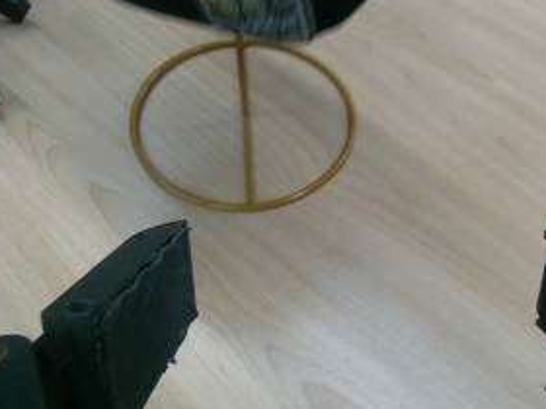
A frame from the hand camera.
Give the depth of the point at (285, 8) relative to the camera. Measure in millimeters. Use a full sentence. The camera sees the point at (285, 8) at a depth of 116 mm.
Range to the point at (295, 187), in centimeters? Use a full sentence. In this image, the depth of the point at (295, 187) is roughly 28.1 cm.
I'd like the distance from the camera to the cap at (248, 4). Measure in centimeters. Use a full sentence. The cap at (248, 4) lies at roughly 11.8 cm from the camera.
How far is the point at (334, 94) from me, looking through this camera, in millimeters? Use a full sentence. From the viewpoint of this photo, the point at (334, 94) is 323 mm away.
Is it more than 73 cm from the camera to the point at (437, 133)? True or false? false
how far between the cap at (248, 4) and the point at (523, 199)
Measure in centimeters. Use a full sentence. The cap at (248, 4) and the point at (523, 199) are 24.2 cm apart.
